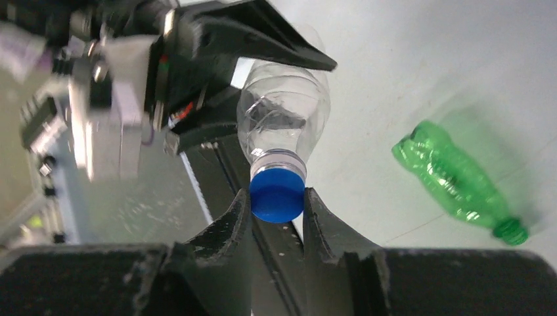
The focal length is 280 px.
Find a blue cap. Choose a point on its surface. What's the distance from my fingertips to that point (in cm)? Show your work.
Where the fingertips would meet: pixel (279, 192), depth: about 14.9 cm
Blue cap: pixel (277, 185), depth: about 13.5 cm
Ahead = object depth - fingertip depth = 13.5 - 14.9 = -1.4 cm
Right of the fingertips: about -0.1 cm
Down from the fingertips: about -0.5 cm
Straight-line distance = sqrt(ahead^2 + right^2 + down^2) = sqrt((-1.4)^2 + (-0.1)^2 + (-0.5)^2) = 1.5 cm
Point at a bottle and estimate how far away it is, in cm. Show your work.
Position in the image: (457, 182)
Opposite edges: (410, 134), (517, 244)
Span in pixels = sqrt((517 - 410)^2 + (244 - 134)^2) = 153 px
True span: about 15.4 cm
Depth = focal length * true span / span in pixels = 280 * 15.4 / 153 = 28.2 cm
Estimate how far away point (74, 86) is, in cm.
11.4
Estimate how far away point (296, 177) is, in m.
0.141
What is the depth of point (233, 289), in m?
0.074
